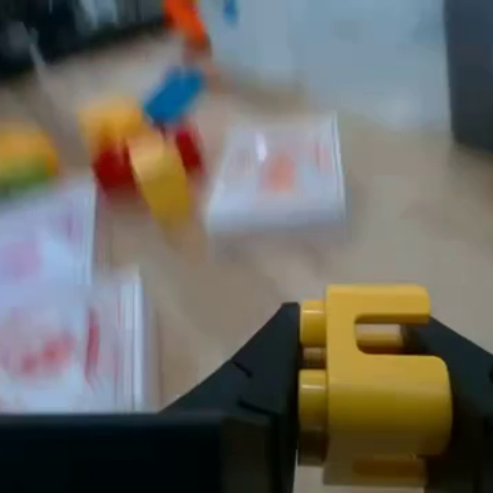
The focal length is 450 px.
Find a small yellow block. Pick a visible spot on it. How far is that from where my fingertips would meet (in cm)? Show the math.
Where the fingertips would meet: at (351, 325), depth: about 10.9 cm
Small yellow block: at (160, 175), depth: about 22.7 cm
Forward = object depth - fingertip depth = 22.7 - 10.9 = 11.8 cm
Right of the fingertips: about -8.6 cm
Down from the fingertips: about -5.6 cm
Total distance = sqrt(forward^2 + right^2 + down^2) = sqrt(11.8^2 + (-8.6)^2 + (-5.6)^2) = 15.6 cm
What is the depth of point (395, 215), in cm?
22.0
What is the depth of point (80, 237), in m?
0.209
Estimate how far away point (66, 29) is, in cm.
57.2
